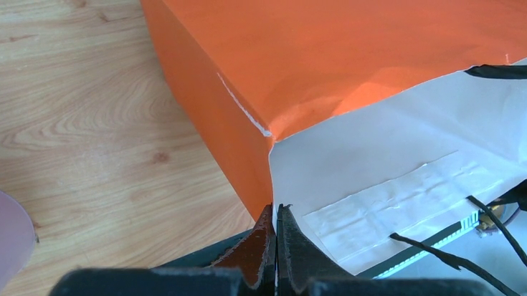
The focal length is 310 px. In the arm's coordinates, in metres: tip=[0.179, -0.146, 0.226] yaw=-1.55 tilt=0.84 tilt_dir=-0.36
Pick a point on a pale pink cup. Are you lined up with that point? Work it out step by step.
Pale pink cup: pixel (3, 236)
Going straight down, the gripper lands at: (203, 167)
Error right in the picture ≈ -0.171 m
Error up in the picture ≈ -0.047 m
Picture right, in the arm's axes = (cos(yaw), sin(yaw)) = (cos(-1.55), sin(-1.55)) = (0.021, -1.000)
Picture up, in the arm's axes = (-sin(yaw), cos(yaw)) = (1.000, 0.021)
Move = error right * picture right + error up * picture up = -0.171 * (0.021, -1.000) + (-0.047) * (1.000, 0.021) = (-0.051, 0.170) m
Goal = tip + move = (0.179, -0.146) + (-0.051, 0.170) = (0.128, 0.024) m
Distance to move = sqrt((-0.051)^2 + 0.170^2) = 0.177 m
Lined up (within 0.02 m)? 0.177 >= 0.02, so no
